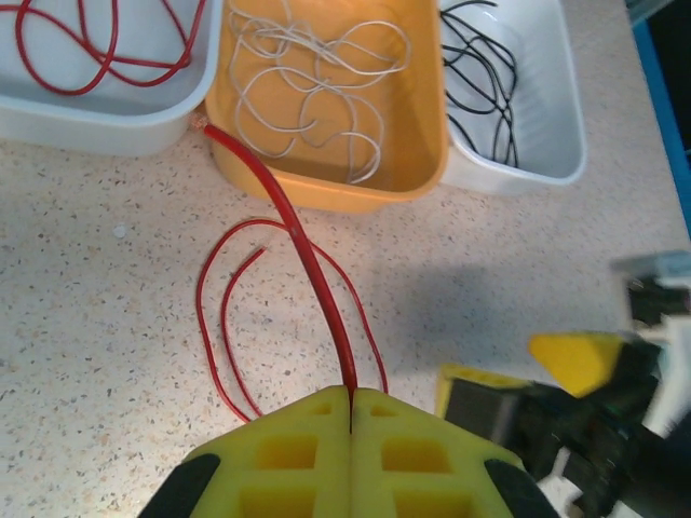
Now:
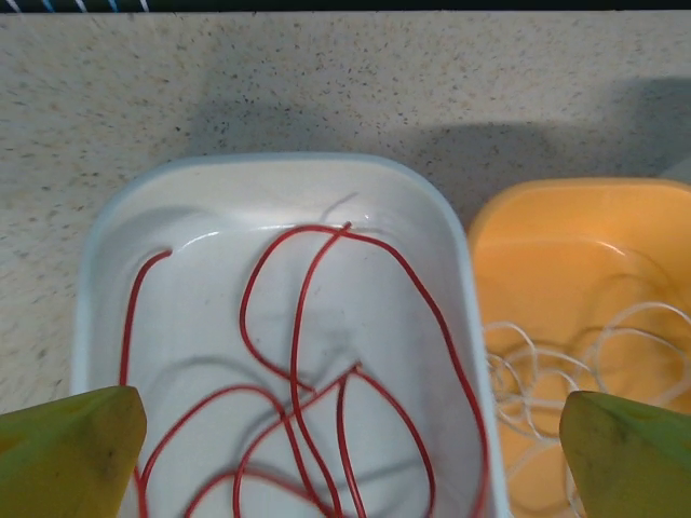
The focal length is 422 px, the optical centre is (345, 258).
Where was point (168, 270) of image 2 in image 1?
out of view
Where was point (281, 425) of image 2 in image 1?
out of view
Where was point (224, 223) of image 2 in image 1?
out of view
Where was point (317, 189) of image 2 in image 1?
out of view
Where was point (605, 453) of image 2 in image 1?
on the gripper
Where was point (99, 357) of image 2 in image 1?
out of view
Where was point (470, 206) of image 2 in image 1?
out of view
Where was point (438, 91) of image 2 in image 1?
out of view
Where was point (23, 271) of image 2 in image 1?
out of view
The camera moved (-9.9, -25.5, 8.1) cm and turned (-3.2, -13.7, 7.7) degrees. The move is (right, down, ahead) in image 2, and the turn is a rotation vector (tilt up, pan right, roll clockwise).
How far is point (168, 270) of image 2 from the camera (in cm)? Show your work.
Match in image 1: out of view, so can't triangulate
Depth by eye ≈ 22.5 cm
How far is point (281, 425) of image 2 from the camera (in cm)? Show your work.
Match in image 1: out of view, so can't triangulate
Depth by eye ≈ 22.0 cm
